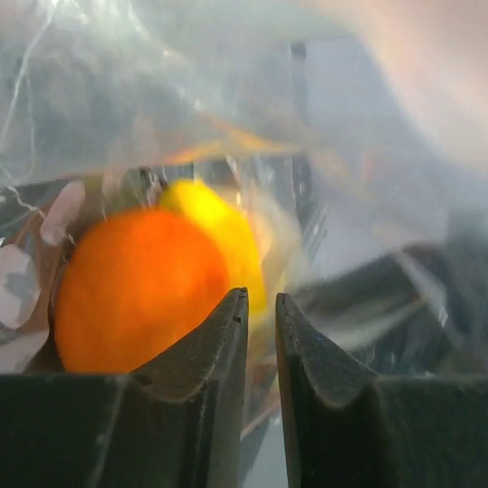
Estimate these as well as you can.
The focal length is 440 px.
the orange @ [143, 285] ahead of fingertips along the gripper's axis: 0.015 m.
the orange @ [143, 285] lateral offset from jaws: Left: 0.045 m.
